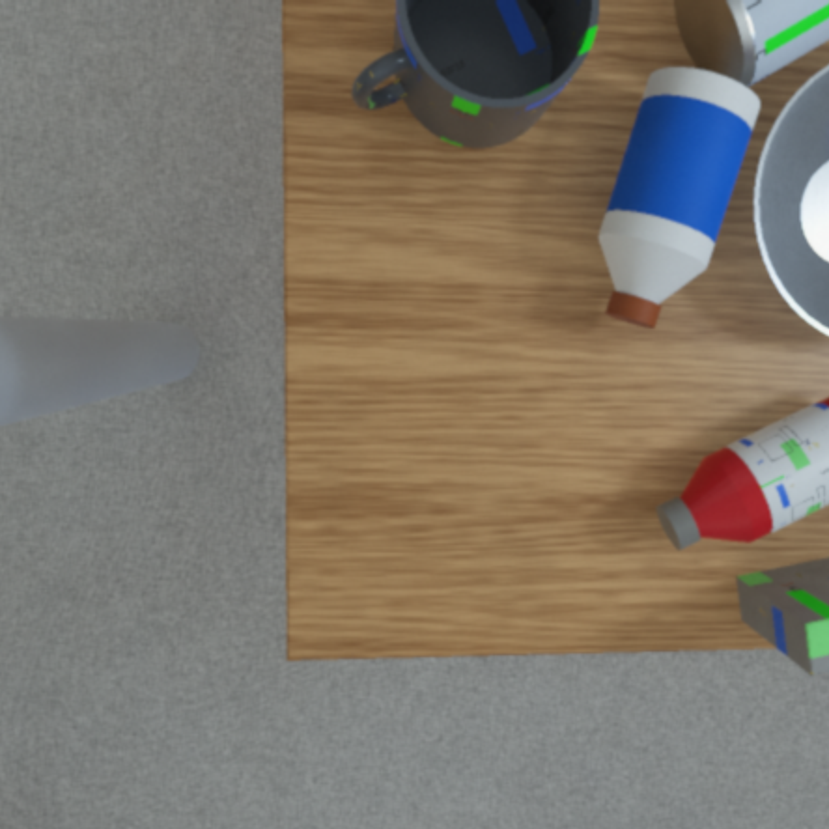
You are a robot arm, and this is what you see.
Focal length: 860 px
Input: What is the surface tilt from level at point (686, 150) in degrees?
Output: 15
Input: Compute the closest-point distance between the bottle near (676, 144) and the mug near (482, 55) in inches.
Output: 1.8
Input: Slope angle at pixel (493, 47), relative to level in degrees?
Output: 0
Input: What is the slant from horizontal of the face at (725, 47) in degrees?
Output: 90
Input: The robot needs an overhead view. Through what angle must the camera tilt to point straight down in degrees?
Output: 6
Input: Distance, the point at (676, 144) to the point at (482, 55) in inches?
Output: 5.1
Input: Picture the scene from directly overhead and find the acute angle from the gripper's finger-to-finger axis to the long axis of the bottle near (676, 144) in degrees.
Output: 71
